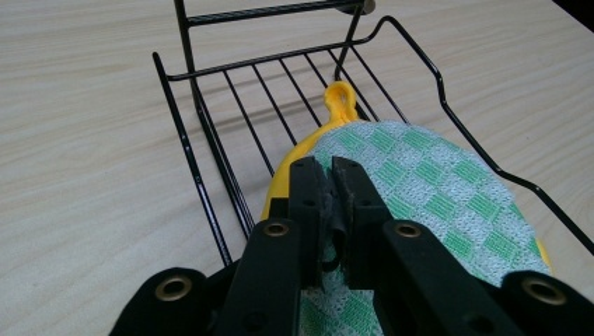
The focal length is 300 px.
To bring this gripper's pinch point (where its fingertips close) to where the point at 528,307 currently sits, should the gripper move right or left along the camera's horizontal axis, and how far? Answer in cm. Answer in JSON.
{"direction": "right", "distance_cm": 3.0}

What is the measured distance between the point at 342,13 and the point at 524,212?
0.219 m

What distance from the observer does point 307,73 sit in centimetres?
23.2

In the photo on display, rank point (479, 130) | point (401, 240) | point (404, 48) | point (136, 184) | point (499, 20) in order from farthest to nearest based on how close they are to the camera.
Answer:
point (499, 20) > point (404, 48) > point (479, 130) > point (136, 184) > point (401, 240)

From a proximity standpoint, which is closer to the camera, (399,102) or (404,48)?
(399,102)

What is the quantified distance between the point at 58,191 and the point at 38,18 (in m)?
0.145

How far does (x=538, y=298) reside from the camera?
55 mm

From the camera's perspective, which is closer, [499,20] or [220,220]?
[220,220]

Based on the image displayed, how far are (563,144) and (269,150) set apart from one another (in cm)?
23.4

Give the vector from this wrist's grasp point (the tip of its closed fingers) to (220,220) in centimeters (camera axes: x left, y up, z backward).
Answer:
(5.2, -2.2, -5.4)

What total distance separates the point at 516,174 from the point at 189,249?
224mm

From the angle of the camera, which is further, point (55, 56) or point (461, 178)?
point (55, 56)

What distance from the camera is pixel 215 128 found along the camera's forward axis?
0.193 meters

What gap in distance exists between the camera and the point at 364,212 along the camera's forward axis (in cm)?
7.7

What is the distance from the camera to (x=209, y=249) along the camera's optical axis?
0.158m

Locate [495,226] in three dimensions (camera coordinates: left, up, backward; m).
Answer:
(-0.061, -0.018, -0.092)

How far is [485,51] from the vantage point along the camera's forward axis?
28.6 cm

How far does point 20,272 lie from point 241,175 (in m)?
0.113

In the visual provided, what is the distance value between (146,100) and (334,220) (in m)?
0.167

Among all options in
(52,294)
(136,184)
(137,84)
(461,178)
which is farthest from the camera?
(137,84)

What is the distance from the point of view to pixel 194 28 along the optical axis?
23.8 cm

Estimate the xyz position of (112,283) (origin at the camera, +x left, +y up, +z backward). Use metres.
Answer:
(0.087, -0.055, -0.143)

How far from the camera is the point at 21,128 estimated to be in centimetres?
17.5

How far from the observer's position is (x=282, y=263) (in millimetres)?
61

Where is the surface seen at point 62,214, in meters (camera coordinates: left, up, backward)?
(0.120, -0.025, -0.155)

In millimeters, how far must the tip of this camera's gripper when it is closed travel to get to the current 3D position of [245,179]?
79

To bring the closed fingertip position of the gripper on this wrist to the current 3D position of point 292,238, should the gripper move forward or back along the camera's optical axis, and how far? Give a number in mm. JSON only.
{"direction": "back", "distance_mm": 44}
